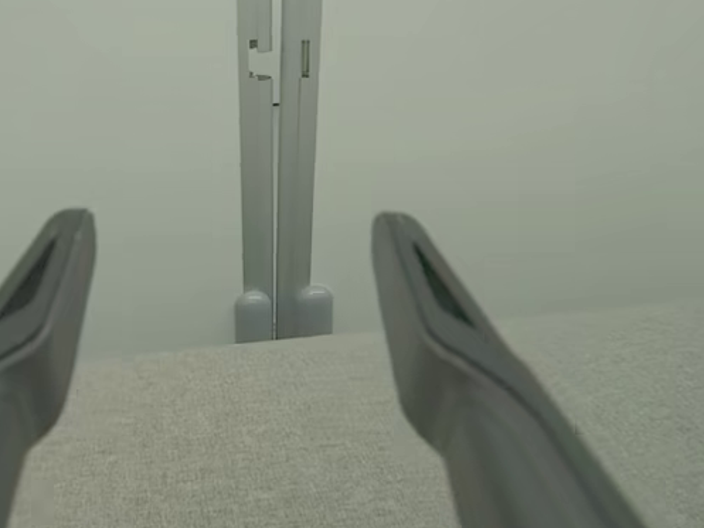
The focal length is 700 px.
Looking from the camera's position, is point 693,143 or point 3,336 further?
point 693,143

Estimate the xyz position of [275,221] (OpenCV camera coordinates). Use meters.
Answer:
(-0.078, -0.044, 0.705)

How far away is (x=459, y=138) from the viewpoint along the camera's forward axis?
28.20 inches

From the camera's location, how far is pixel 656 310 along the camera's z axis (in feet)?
1.691

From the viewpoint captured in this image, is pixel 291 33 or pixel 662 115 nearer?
pixel 291 33

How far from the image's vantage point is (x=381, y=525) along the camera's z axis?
0.304 meters

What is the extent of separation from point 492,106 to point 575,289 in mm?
245

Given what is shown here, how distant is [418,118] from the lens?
0.696 meters

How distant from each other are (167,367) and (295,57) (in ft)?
1.135

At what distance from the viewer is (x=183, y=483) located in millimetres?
314

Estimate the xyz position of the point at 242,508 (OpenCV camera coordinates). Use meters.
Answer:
(-0.047, 0.105, 0.304)

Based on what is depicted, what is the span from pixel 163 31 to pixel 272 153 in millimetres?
158

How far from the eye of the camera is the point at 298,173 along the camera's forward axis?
0.686m

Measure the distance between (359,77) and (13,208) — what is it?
0.356 metres

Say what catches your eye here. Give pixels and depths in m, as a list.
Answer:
- twin grey post (278, 65): 0.634 m

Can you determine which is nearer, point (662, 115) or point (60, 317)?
point (60, 317)

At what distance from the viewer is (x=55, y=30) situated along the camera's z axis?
1.840ft

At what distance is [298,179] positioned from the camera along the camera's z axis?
0.689 meters
